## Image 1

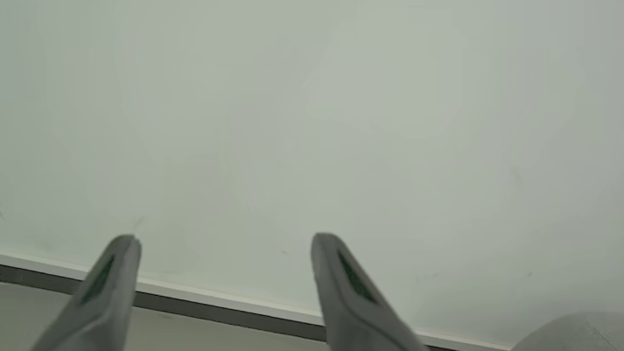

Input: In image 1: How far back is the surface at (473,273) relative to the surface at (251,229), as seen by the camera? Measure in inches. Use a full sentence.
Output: Measured from the camera, the surface at (473,273) sits behind the surface at (251,229) by 5.0 inches.
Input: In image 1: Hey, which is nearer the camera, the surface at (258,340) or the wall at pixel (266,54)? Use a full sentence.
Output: Out of the surface at (258,340) and the wall at pixel (266,54), closest to the camera is the wall at pixel (266,54).
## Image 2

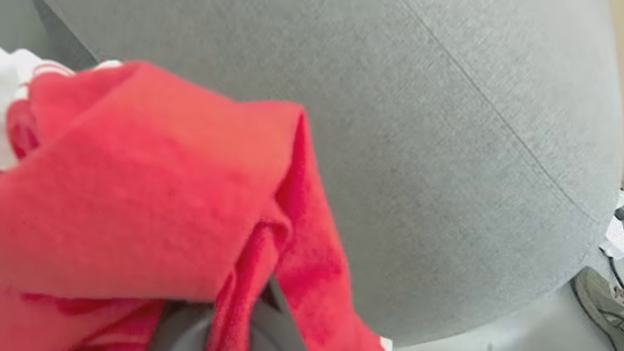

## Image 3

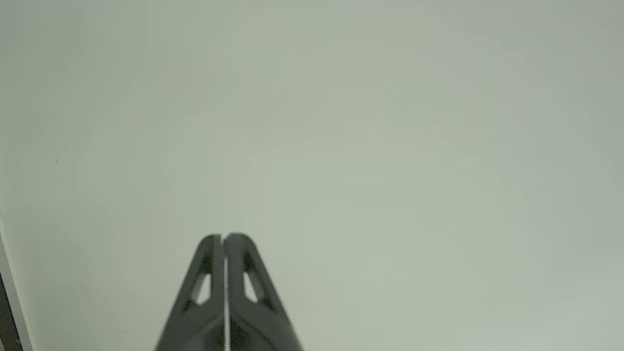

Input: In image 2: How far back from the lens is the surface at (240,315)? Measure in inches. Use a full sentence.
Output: The camera is separated from the surface at (240,315) by 3.0 inches.
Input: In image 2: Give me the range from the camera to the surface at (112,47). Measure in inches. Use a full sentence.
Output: In camera coordinates, the surface at (112,47) has a depth of 14.2 inches.
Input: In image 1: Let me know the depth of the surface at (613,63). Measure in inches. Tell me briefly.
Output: The depth at the surface at (613,63) is 30.7 inches.
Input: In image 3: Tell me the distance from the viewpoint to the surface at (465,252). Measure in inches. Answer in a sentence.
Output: The camera's distance to the surface at (465,252) comes out to 34.3 inches.
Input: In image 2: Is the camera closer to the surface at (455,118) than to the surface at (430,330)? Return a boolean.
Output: true
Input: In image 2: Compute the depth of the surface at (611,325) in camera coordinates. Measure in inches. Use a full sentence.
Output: From where the picture was taken, the surface at (611,325) is about 39.0 inches away.
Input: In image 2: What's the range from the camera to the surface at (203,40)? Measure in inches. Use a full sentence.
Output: Seen from the camera, the surface at (203,40) lies at a depth of 12.6 inches.
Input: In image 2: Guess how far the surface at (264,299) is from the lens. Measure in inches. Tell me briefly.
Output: The depth of the surface at (264,299) is 3.3 inches.
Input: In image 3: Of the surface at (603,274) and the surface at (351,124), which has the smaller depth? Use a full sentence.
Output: Looking at the surface at (603,274) and the surface at (351,124), the camera sits closer to the surface at (351,124).
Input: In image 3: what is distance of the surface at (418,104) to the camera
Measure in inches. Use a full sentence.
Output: The distance from the camera to the surface at (418,104) is 29.0 inches.
